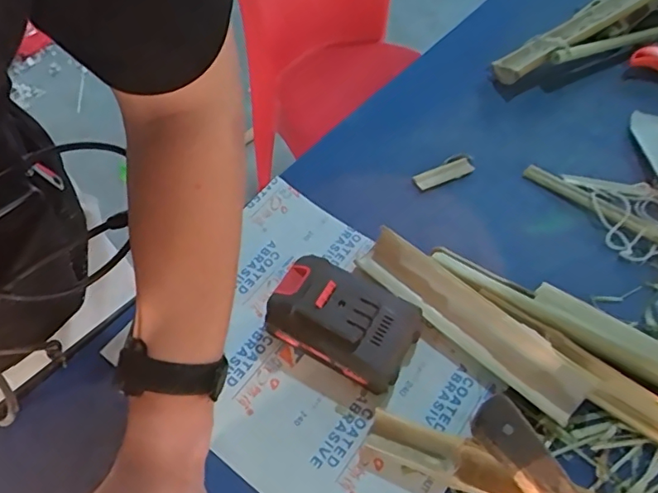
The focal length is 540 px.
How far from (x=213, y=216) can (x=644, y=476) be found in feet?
1.183

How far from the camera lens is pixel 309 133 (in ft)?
5.310

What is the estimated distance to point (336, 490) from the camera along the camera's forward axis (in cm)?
39.1

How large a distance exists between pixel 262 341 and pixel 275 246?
0.096m

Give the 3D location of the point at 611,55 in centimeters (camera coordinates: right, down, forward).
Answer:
(34.3, -23.2, 67.8)

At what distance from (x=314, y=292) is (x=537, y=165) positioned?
0.291 m

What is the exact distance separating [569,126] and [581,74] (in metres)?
0.124

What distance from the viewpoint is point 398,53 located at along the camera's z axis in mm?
1237

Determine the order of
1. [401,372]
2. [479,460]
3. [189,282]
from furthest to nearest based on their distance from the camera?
[401,372]
[479,460]
[189,282]

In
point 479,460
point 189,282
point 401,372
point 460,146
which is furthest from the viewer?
point 460,146

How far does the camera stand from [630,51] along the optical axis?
679 millimetres

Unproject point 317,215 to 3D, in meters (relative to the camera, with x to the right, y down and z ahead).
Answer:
(-0.012, -0.030, 0.521)

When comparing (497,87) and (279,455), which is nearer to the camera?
(279,455)

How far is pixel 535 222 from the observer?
552 millimetres

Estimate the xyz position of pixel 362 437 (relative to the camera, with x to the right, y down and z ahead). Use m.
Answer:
(0.025, 0.145, 0.412)

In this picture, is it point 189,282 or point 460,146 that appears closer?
point 189,282

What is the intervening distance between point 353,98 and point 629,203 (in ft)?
3.247

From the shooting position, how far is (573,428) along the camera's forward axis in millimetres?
422

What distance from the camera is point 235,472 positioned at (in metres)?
0.397

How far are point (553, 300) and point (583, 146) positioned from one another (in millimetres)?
202

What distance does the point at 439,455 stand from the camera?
403 millimetres

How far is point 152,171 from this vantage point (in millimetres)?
320

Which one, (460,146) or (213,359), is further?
(460,146)
